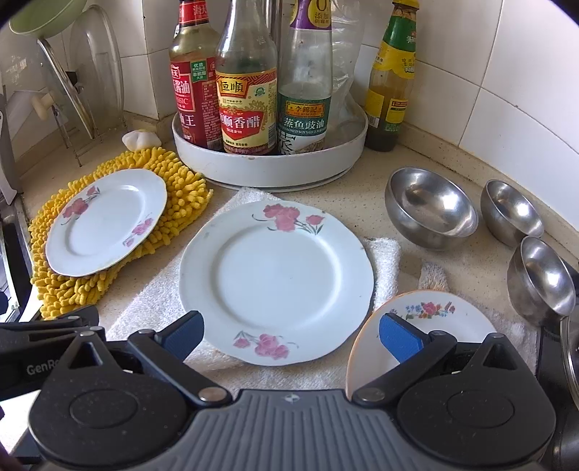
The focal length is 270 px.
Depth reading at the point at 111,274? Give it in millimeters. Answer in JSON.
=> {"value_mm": 229}
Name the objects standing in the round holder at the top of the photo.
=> They are bottles with printed labels.
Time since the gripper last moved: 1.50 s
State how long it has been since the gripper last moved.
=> It has been 1.50 s since the gripper last moved.
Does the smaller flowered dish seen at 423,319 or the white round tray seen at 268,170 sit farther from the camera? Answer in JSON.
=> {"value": "white round tray"}
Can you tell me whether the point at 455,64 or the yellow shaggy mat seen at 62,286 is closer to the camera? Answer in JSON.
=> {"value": "yellow shaggy mat seen at 62,286"}
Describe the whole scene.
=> A kitchen counter against a white tiled wall holds three flowered plates, resting on a pale towel and a shaggy yellow mat. Bottles stand at the back, some in a round white holder, and shiny metal bowls sit on the right. A black gripper reaches in from the bottom edge.
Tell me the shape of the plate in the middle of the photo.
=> The plate in the middle is round.
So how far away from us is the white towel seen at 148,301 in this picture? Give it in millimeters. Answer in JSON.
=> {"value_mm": 221}
